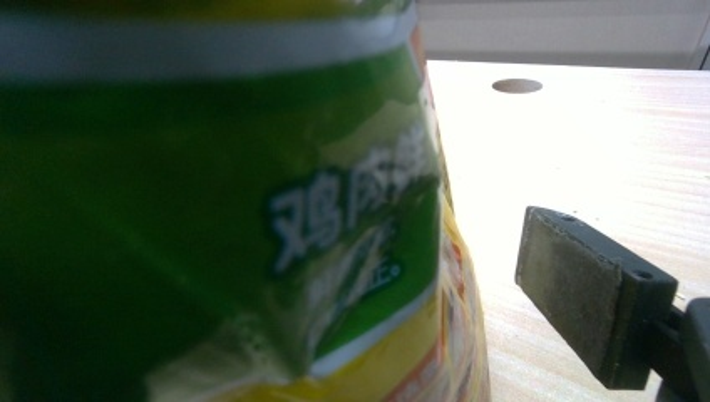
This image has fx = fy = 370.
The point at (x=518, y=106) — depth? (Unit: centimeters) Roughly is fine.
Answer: Around 31cm.
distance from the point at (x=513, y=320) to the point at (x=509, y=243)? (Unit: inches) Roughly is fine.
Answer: About 2in apart.
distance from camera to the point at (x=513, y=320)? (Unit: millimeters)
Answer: The camera is 147mm from the point at (x=513, y=320).
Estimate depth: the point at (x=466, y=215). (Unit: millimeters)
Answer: The depth is 205mm.
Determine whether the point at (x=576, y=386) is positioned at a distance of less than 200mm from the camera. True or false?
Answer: True.
